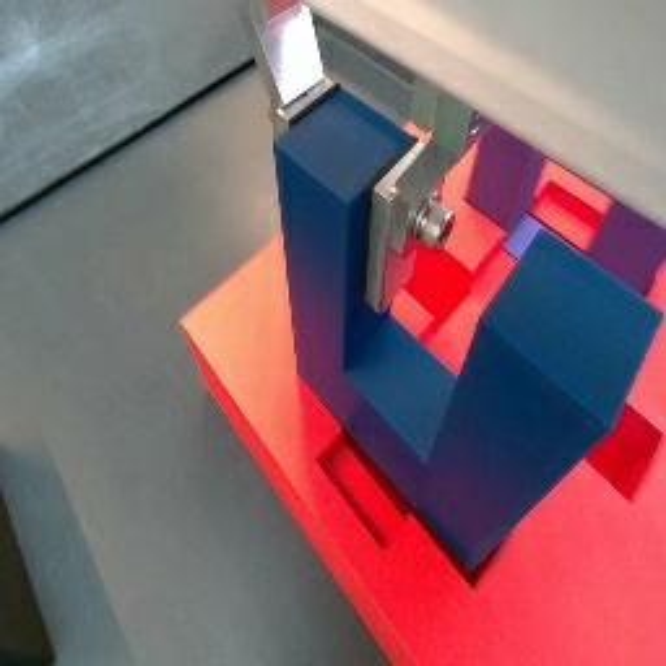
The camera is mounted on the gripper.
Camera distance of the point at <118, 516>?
around 0.225 m
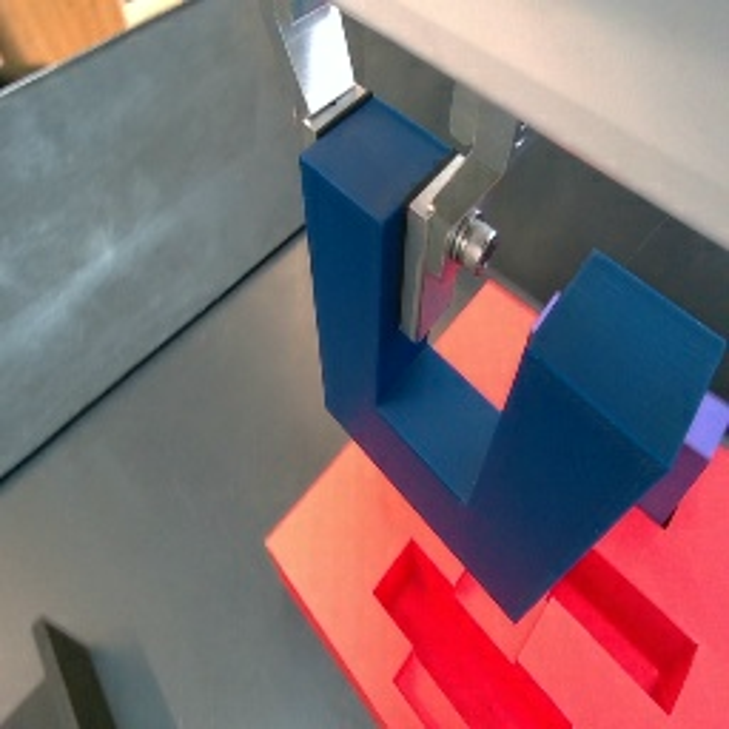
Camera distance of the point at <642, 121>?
around 0.060 m
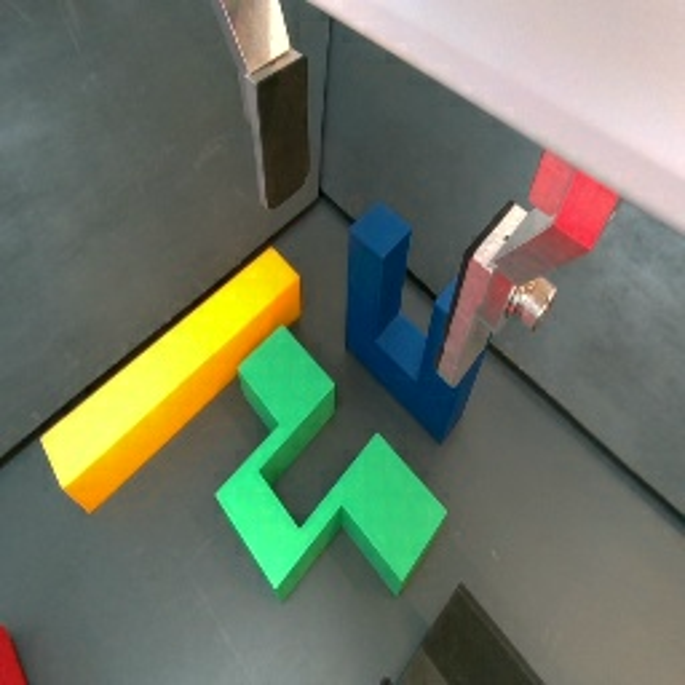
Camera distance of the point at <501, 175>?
around 0.348 m
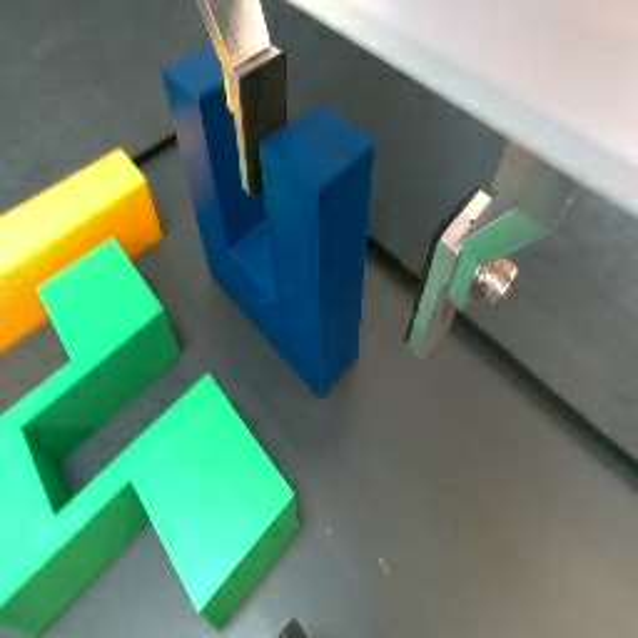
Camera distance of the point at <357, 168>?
around 0.140 m
